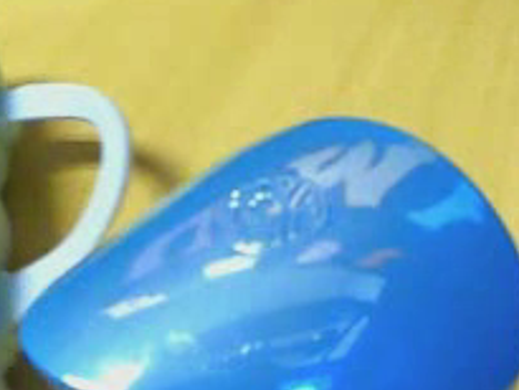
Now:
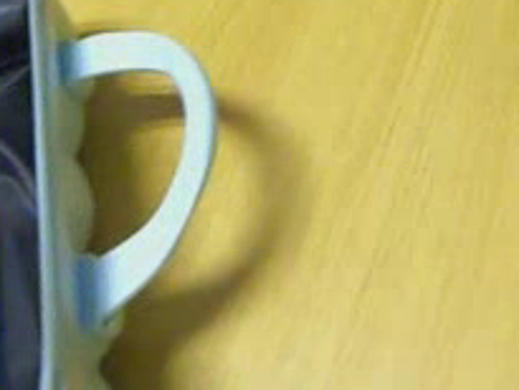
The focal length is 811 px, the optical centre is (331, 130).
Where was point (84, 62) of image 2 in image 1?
[15, 107]
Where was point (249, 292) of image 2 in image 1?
hidden
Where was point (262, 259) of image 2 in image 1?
hidden
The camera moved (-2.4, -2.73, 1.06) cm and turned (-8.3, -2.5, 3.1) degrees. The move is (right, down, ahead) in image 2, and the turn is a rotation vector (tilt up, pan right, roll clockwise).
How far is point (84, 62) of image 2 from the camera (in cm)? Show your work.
Match in image 1: (15, 107)
Lens distortion: too large to triangulate
Depth by eye ≈ 39.1 cm
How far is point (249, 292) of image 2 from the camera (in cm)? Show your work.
Match in image 1: hidden, so can't triangulate
Depth by eye ≈ 33.9 cm
